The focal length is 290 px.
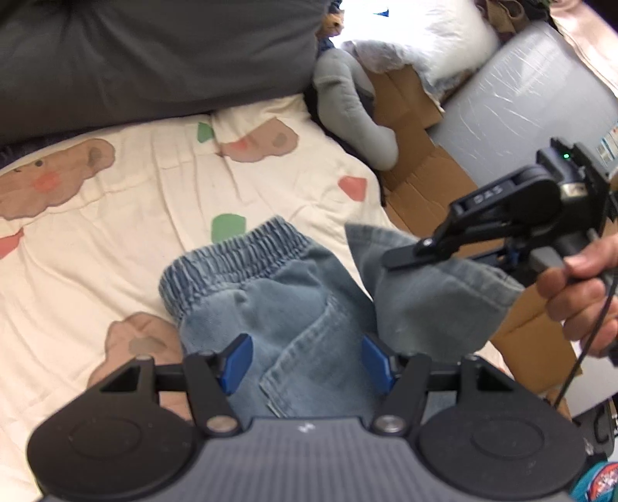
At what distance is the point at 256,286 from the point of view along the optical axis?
0.834 ft

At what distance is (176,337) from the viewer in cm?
22.9

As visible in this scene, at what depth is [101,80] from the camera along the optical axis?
0.735 feet

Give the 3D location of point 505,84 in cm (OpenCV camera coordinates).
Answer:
(51.4, -47.8, 48.8)

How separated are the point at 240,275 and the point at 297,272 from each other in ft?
0.213

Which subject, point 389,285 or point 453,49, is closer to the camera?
point 389,285

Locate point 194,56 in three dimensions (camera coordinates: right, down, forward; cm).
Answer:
(-16.6, -30.6, 30.4)

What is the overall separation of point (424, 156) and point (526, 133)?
30.4 cm

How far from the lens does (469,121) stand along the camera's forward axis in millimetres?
590

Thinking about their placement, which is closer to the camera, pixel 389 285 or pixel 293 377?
pixel 389 285

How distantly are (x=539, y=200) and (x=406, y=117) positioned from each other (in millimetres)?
622

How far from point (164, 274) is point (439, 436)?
22.6 cm

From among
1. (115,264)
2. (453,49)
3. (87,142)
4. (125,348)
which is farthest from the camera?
(453,49)

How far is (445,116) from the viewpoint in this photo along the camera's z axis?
2.038 ft

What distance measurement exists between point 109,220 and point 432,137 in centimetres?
74.9

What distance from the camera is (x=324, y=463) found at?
0.151 feet

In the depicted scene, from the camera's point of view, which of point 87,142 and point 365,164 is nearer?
point 87,142

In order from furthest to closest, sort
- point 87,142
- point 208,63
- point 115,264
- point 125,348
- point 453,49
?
point 453,49 > point 208,63 > point 87,142 > point 115,264 > point 125,348

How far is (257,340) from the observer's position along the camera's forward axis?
23.4 centimetres

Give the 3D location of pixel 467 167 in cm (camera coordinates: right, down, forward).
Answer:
(42.0, -26.6, 63.4)

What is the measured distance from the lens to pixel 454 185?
0.642m

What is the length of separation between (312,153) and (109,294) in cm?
39.9

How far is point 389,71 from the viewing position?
0.590 meters
